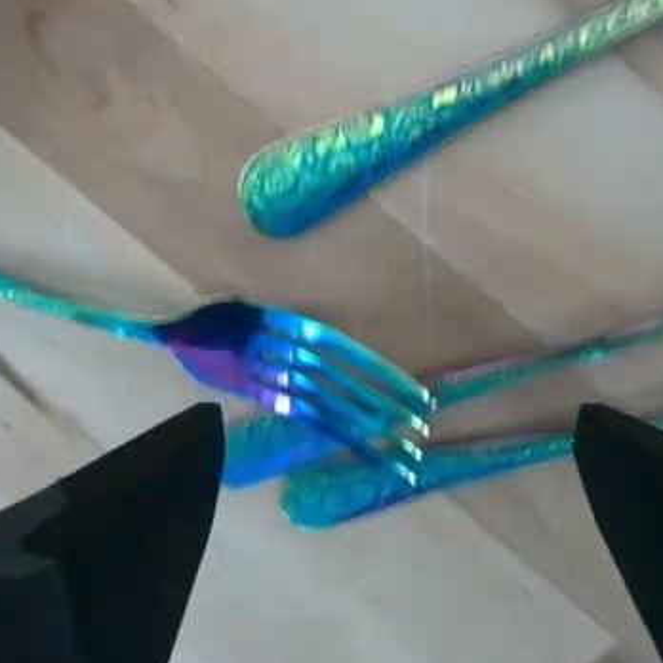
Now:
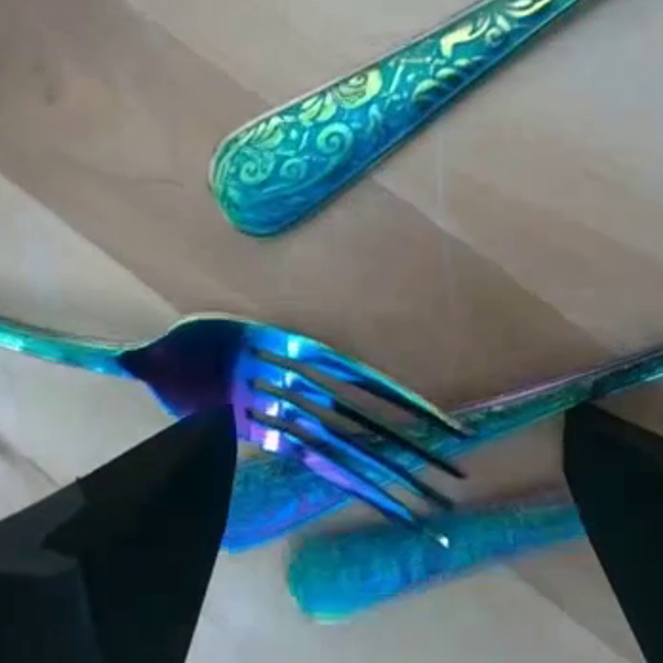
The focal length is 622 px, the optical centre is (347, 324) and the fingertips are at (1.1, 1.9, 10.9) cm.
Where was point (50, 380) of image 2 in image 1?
[84, 342]
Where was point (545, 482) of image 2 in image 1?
[494, 432]
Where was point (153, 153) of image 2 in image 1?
[186, 160]
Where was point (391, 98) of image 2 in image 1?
[391, 138]
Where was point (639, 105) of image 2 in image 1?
[576, 160]
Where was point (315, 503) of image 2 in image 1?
[308, 450]
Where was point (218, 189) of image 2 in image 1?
[244, 198]
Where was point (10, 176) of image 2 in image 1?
[57, 169]
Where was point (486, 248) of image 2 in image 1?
[456, 259]
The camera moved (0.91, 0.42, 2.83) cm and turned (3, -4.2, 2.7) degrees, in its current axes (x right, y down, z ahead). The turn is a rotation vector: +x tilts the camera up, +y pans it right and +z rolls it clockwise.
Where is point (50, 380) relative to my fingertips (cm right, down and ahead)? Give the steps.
In image 1: (84, 342)
Lens distortion: small
Corrected for the turn = (84, 342) rotated by (-3, 4.2, -2.7) degrees = (137, 385)
Parallax in x = 137 - 50 = 87 px
Pixels from centre = 137 - 347 = -210 px
Depth = (focal length * move right - pixels from centre * move ahead) / parallax = (622 * 0.91 - (-210) * 2.83) / 87 = (566.02 - (-594.3)) / 87 = 1160.32 / 87 = 13.3 cm
Right of the camera = (x - centre x) * depth / focal length = (50 - 347) * 13.3 / 622 = -6.4 cm
Down from the camera = (y - centre y) * depth / focal length = (380 - 324) * 13.3 / 622 = 1.2 cm
From the fingertips = (right, down, depth) - fingertips = (-6.4, 1.2, 13.3) - (1.1, 1.9, 10.9) = (-7.5, -0.7, 2.4) cm
Between the fingers? no
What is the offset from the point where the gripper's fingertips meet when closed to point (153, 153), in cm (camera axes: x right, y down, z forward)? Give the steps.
In image 1: (186, 160)
Lens distortion: small
Corrected for the turn = (186, 160) rotated by (-3, 4.2, -2.7) degrees = (229, 203)
Parallax in x = 229 - 153 = 76 px
Pixels from centre = 229 - 347 = -118 px
Depth = (focal length * move right - pixels from centre * move ahead) / parallax = (622 * 0.91 - (-118) * 2.83) / 76 = (566.02 - (-333.94)) / 76 = 899.96 / 76 = 11.8 cm
Right of the camera = (x - centre x) * depth / focal length = (153 - 347) * 11.8 / 622 = -3.7 cm
Down from the camera = (y - centre y) * depth / focal length = (153 - 324) * 11.8 / 622 = -3.2 cm
From the fingertips = (right, down, depth) - fingertips = (-3.7, -3.2, 11.8) - (1.1, 1.9, 10.9) = (-4.8, -5.1, 0.9) cm
Between the fingers? no
